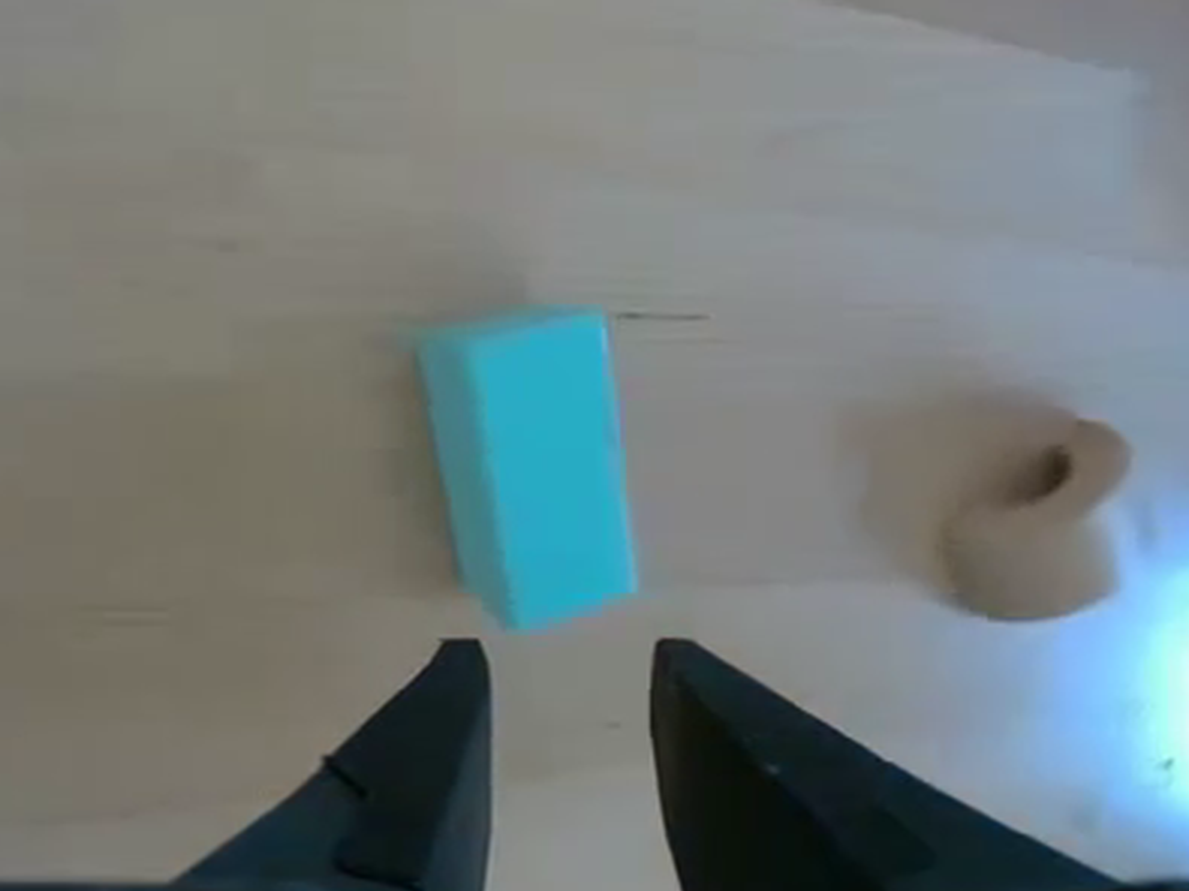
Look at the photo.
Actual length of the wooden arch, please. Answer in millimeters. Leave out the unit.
53
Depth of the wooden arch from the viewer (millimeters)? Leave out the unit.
269
